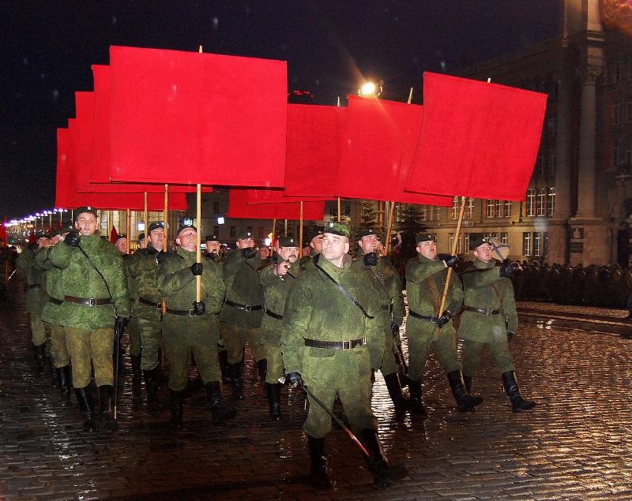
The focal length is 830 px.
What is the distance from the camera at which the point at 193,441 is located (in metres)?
7.22

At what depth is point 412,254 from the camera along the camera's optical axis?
50.8 metres

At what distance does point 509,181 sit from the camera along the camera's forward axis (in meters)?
9.54

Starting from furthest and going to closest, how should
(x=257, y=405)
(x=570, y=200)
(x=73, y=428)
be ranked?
(x=570, y=200) → (x=257, y=405) → (x=73, y=428)

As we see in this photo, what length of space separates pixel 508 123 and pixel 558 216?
48.3 meters

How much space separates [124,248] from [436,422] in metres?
6.47

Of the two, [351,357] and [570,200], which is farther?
[570,200]

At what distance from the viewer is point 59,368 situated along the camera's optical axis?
9.72 meters

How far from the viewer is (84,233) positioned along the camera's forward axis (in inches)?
304

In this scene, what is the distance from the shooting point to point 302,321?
591 centimetres

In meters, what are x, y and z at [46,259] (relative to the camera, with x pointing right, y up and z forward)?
(-2.71, -0.10, 8.34)

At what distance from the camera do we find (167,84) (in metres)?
8.13

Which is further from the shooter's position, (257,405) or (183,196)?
(183,196)

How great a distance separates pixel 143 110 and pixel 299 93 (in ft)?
40.4

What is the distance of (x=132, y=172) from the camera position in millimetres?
8086

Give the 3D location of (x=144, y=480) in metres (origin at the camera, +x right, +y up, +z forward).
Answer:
(-1.23, -1.65, 5.96)

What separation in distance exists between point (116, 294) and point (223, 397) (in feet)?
7.76

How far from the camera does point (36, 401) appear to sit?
29.9ft

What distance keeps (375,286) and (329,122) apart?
5.91m

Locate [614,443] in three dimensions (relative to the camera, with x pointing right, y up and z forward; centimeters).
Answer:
(260, -169, 725)

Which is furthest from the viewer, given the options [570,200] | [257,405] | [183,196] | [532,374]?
[570,200]

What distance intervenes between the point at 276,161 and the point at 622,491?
14.7ft

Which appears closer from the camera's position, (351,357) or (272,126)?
(351,357)
